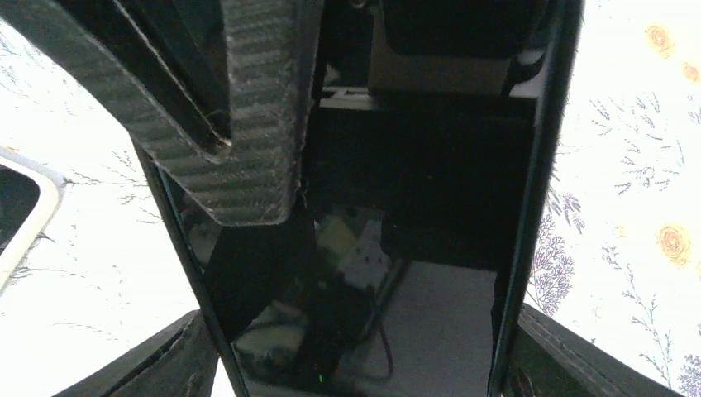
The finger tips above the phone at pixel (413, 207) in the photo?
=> No.
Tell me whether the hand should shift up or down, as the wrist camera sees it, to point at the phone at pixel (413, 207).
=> Up.
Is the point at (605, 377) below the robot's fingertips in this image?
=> Yes.
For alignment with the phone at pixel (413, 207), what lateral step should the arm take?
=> Right by 0.4 inches.
